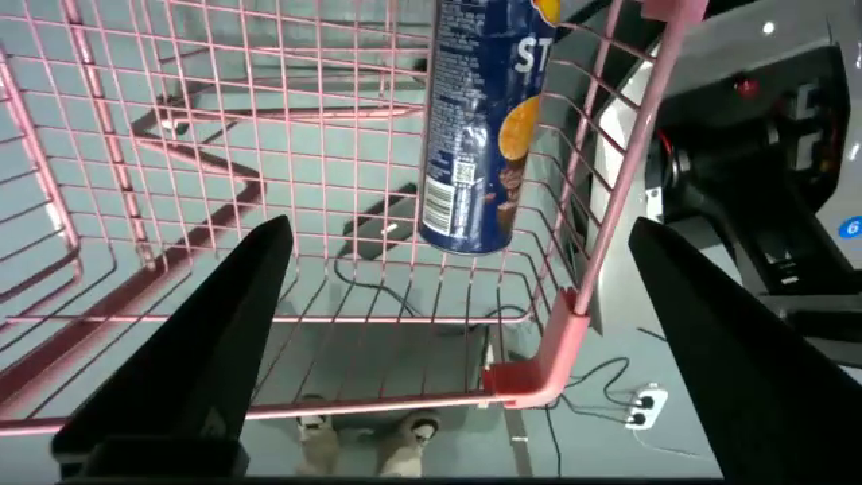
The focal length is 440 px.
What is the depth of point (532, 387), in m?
0.301
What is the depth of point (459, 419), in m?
1.409
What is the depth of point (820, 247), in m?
0.647
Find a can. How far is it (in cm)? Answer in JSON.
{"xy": [492, 33], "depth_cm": 21.9}
